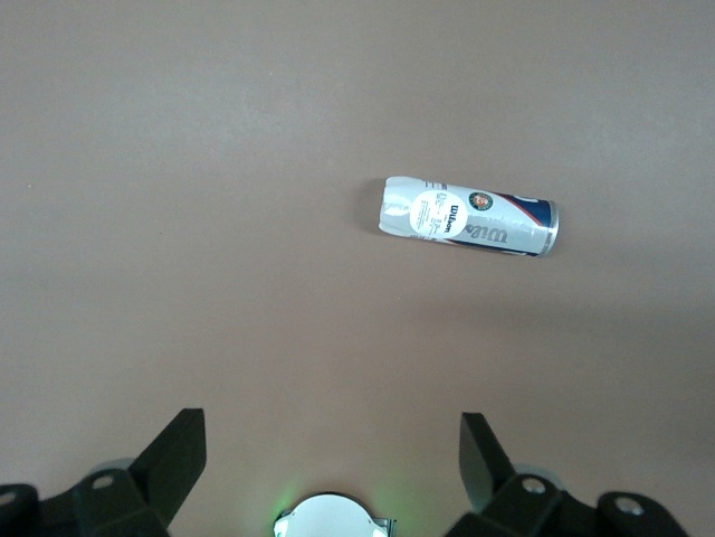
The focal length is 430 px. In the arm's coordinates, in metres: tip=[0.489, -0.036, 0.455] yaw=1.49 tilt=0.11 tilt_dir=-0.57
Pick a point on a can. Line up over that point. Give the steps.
Can: pixel (422, 209)
Spot straight below the gripper: (371, 255)
Gap right in the picture: about 0.066 m
Gap up in the picture: about 0.067 m
Picture right, in the arm's axes = (cos(yaw), sin(yaw)) = (cos(1.49), sin(1.49)) = (0.081, 0.997)
Picture up, in the arm's axes = (-sin(yaw), cos(yaw)) = (-0.997, 0.081)
Move = gap right * picture right + gap up * picture up = 0.066 * (0.081, 0.997) + 0.067 * (-0.997, 0.081) = (-0.061, 0.071) m
New position = tip + move = (0.489, -0.036) + (-0.061, 0.071) = (0.428, 0.035) m
Length of the move = sqrt((-0.061)^2 + 0.071^2) = 0.094 m
Lined up before the move (within 0.02 m)? 0.094 >= 0.02, so no
